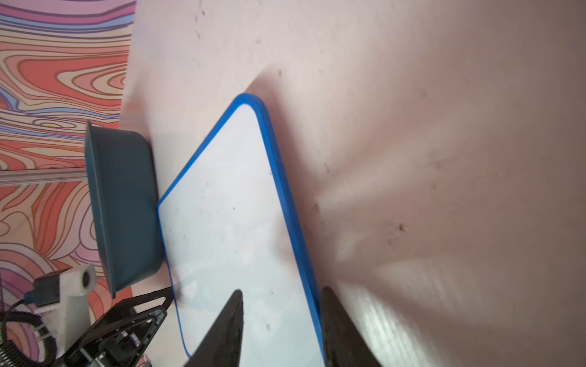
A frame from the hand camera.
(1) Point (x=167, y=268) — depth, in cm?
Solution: Around 33.9 cm.
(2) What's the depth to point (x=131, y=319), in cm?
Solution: Around 25.8 cm.
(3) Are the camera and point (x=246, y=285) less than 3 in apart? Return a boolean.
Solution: False
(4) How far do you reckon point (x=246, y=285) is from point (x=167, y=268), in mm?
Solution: Around 249 mm.
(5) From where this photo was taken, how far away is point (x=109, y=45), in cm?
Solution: Around 39.5 cm.
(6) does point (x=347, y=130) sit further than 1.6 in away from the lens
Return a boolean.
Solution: True
